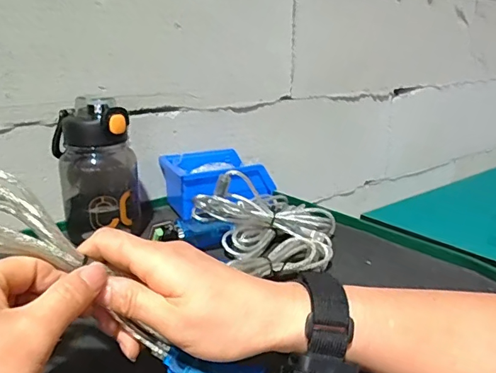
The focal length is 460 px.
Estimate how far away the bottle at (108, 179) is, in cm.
54.8
